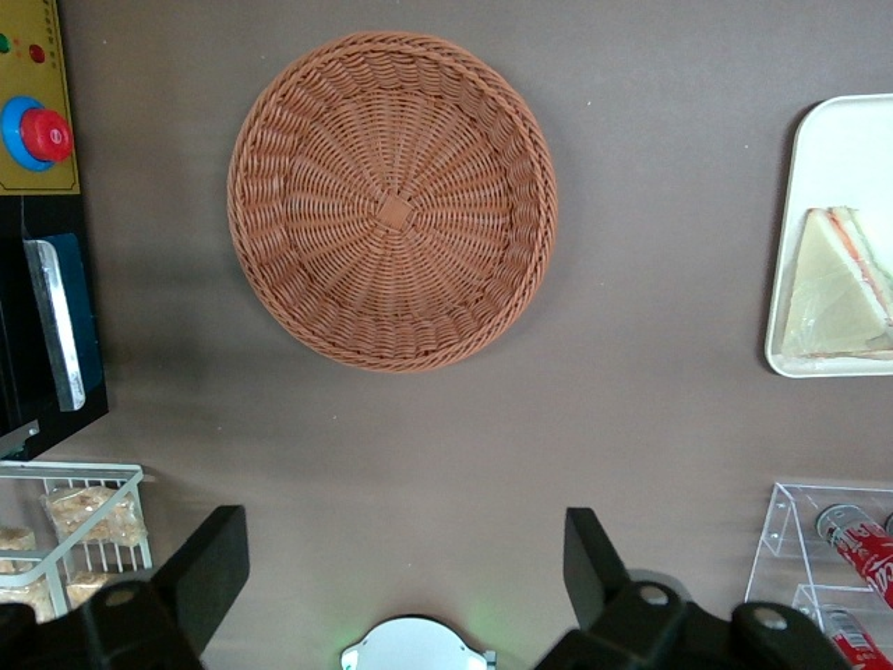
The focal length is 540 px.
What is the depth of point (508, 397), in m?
0.585
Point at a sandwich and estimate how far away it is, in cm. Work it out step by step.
Location: (842, 296)
Endpoints: (837, 207), (837, 355)
Span in pixels = 355 − 207 = 148 px
Actual span ≈ 14.0 cm
Depth = focal length × actual span / span in pixels = 540 × 14.0 / 148 = 51.1 cm
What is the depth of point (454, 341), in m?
0.521
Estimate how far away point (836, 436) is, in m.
0.581
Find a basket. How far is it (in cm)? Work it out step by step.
Location: (392, 208)
Endpoints: (392, 32), (392, 370)
Span in pixels = 370 − 32 = 338 px
Actual span ≈ 29.0 cm
Depth = focal length × actual span / span in pixels = 540 × 29.0 / 338 = 46.3 cm
